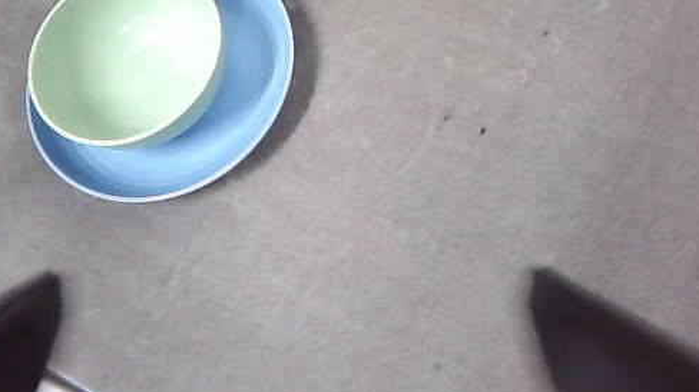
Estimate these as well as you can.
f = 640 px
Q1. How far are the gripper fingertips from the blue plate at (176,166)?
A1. Looks like 33.3 cm.

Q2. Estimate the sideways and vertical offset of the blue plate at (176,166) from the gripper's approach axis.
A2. The gripper should go 8.2 cm left and 11.0 cm down.

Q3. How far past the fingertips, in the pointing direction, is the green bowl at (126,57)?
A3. Around 36.7 cm to go.

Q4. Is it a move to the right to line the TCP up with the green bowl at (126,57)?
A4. No.

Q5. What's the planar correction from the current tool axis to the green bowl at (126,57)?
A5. To center the green bowl at (126,57) on the tool axis, the gripper moves 12.6 cm left and 4.9 cm down.

